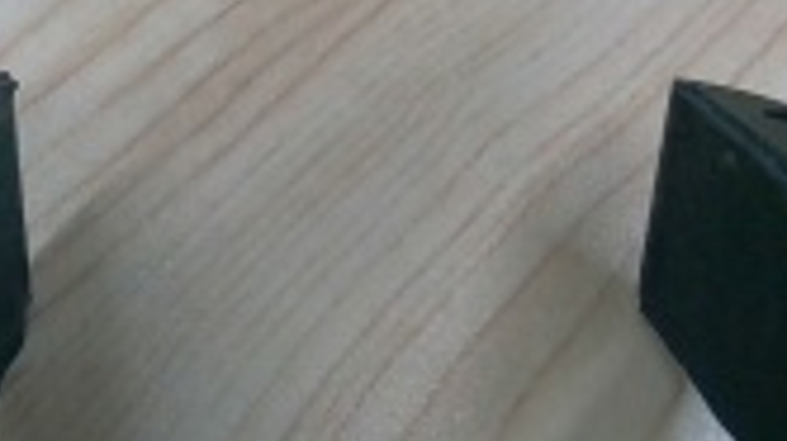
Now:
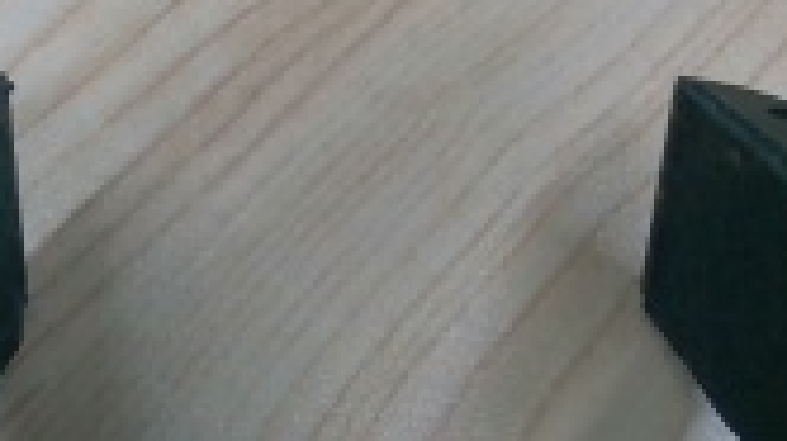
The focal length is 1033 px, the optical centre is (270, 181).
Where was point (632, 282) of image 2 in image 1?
[617, 276]
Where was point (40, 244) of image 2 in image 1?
[37, 236]
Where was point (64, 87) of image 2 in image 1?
[56, 74]
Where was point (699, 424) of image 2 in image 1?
[678, 416]
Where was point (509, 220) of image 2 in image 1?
[494, 211]
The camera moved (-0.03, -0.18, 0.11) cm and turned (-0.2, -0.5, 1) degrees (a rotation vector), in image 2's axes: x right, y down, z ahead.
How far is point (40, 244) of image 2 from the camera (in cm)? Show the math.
In image 1: (37, 236)
Lens distortion: small
With the camera's turn undone = (37, 236) rotated by (0.2, 0.5, -1) degrees = (47, 236)
Disparity in y = 236 - 244 = -8 px, too small to triangulate
Depth ≈ 10.8 cm
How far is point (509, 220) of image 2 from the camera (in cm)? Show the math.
In image 1: (494, 211)
Lens distortion: small
With the camera's turn undone = (494, 211) rotated by (0.2, 0.5, -1) degrees = (504, 203)
Disparity in y = 203 - 220 = -17 px
Pixels from centre = 203 - 181 = 22 px
Depth = (focal length · move down - pixels from centre · move ahead) / disparity = (1033 · (-0.18) - 22 · 0.11) / (-17) = (-185.94 - 2.42) / (-17) = -188.36 / (-17) = 11.1 cm
